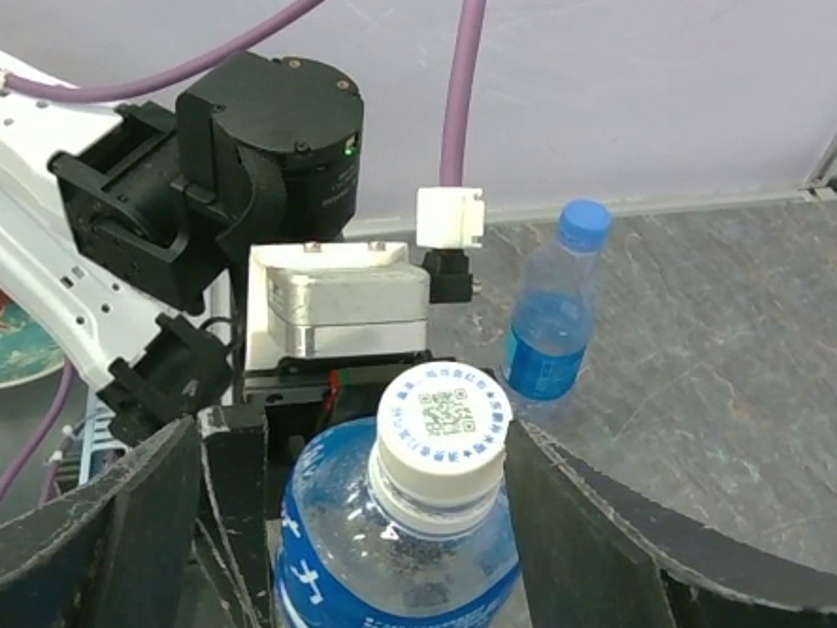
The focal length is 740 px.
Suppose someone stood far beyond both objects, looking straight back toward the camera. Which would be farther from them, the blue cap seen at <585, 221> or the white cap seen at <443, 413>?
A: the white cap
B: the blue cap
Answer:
A
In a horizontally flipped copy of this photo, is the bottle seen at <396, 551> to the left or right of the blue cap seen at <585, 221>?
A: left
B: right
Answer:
B
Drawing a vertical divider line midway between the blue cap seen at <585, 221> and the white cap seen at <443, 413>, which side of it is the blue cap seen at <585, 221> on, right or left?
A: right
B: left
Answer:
A
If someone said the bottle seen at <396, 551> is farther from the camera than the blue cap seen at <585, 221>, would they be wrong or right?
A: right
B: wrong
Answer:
B
